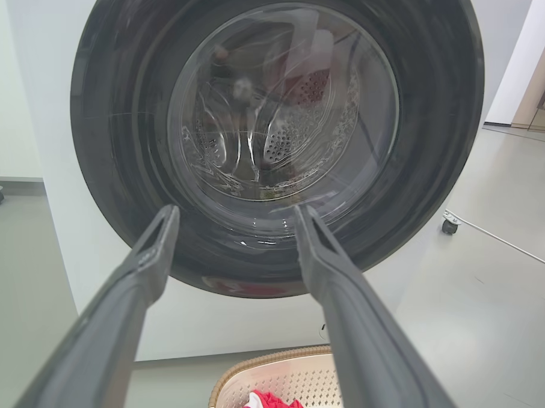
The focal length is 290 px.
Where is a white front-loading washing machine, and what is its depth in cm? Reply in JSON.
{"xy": [243, 96], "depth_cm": 38.2}
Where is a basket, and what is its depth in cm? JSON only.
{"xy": [294, 374], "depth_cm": 50.5}
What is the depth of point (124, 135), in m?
0.336
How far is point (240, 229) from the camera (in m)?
0.443
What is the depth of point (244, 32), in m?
0.317
